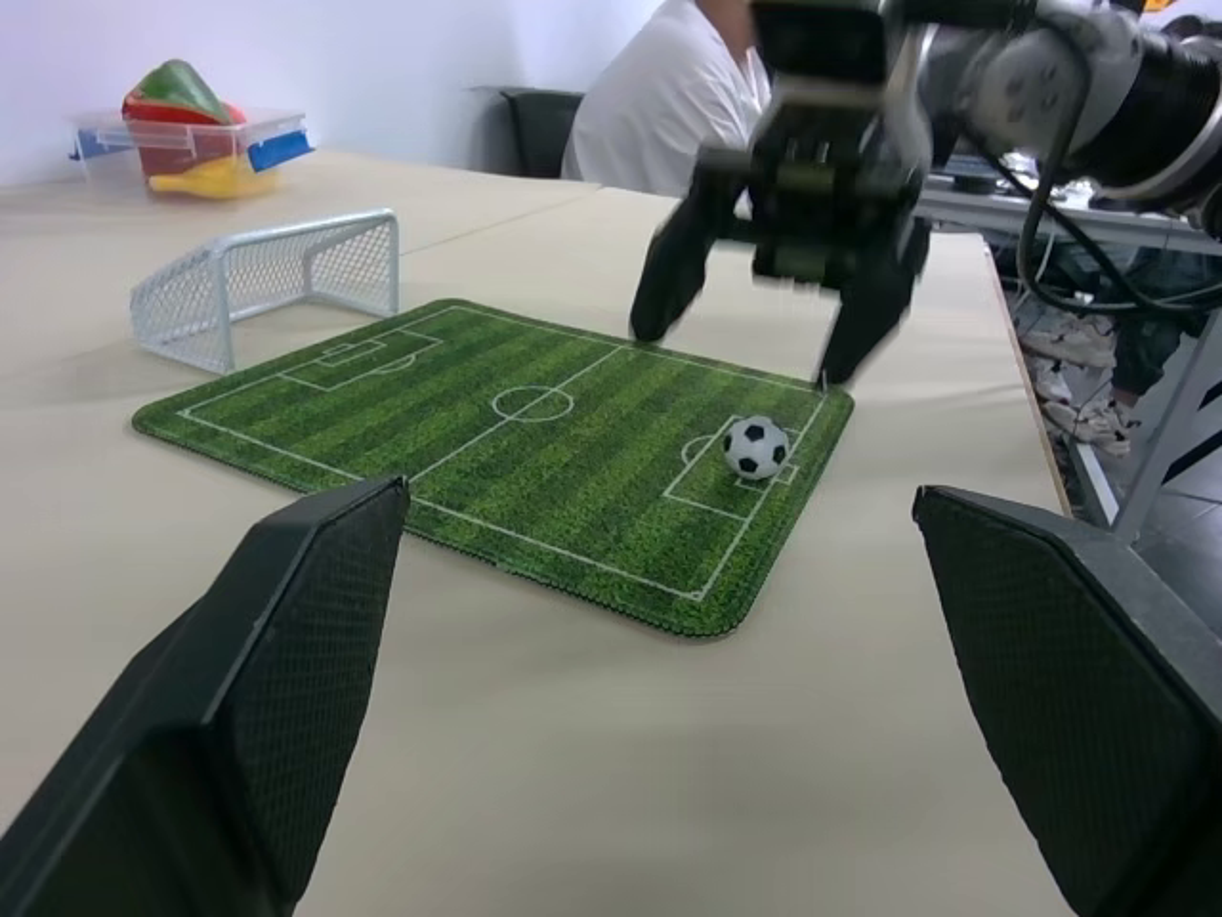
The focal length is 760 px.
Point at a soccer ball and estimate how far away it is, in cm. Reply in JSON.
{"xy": [757, 447], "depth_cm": 26.6}
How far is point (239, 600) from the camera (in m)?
0.066
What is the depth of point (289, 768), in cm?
6.6
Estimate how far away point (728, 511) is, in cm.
24.9
